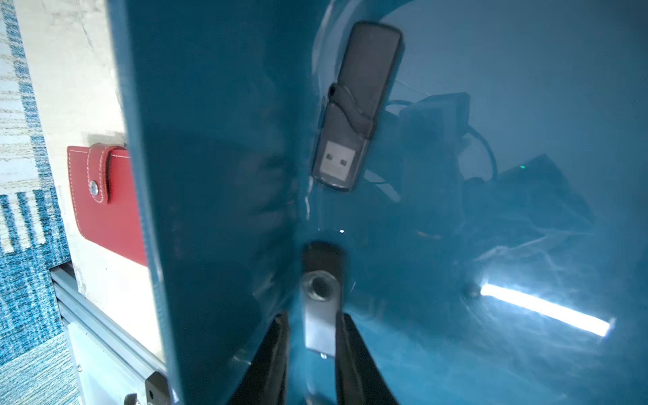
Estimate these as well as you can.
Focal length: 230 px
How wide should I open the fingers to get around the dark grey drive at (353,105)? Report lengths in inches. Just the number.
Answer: 0.7
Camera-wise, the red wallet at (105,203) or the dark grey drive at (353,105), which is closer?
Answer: dark grey drive
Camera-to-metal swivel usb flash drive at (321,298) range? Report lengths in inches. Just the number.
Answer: 3.8
